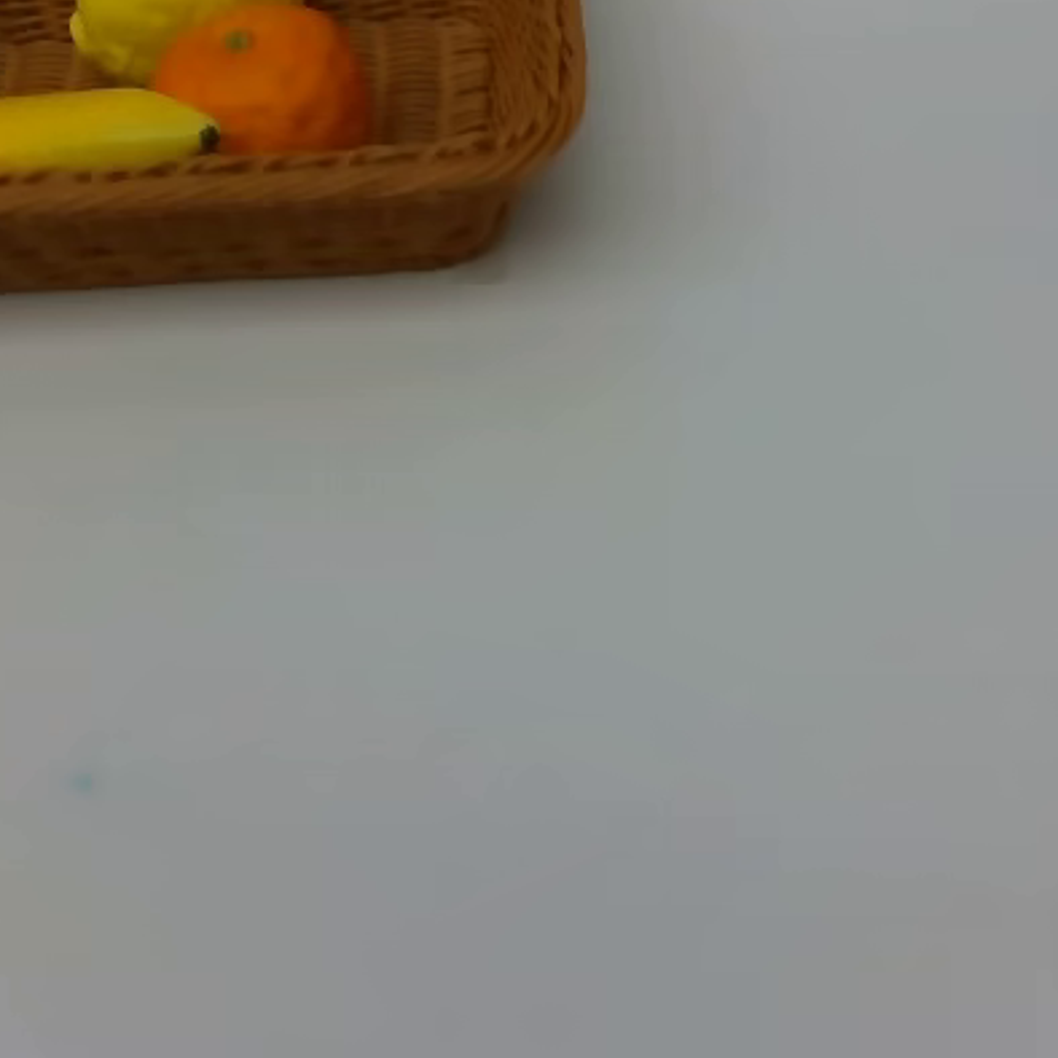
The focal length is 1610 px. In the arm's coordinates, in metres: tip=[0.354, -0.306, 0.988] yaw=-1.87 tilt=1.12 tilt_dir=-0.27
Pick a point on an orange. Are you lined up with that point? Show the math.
Orange: pixel (269, 76)
Going straight down, the gripper lands: below the picture
Gap right in the picture ~ -0.071 m
Gap up in the picture ~ 0.382 m
Picture right, in the arm's axes = (cos(yaw), sin(yaw)) = (cos(-1.87), sin(-1.87)) = (-0.295, -0.956)
Picture up, in the arm's axes = (-sin(yaw), cos(yaw)) = (0.956, -0.295)
Move = gap right * picture right + gap up * picture up = -0.071 * (-0.295, -0.956) + 0.382 * (0.956, -0.295) = (0.386, -0.045) m
New position = tip + move = (0.354, -0.306) + (0.386, -0.045) = (0.740, -0.351) m
Distance to move = sqrt(0.386**2 + (-0.045)**2) = 0.389 m
Lined up (within 0.02 m)? 0.389 >= 0.02, so no
